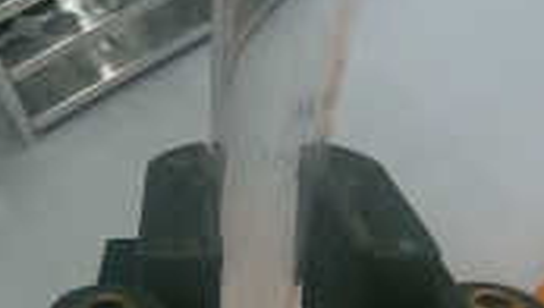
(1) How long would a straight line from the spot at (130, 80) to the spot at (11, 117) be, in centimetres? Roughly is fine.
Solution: 7
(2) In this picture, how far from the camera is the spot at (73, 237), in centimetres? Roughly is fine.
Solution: 28
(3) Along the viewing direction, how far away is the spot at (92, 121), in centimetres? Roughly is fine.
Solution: 33
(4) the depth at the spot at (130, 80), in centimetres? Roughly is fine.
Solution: 35
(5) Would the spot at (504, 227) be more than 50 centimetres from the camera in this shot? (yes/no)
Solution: no
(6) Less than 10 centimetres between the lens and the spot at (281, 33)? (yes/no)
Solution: yes
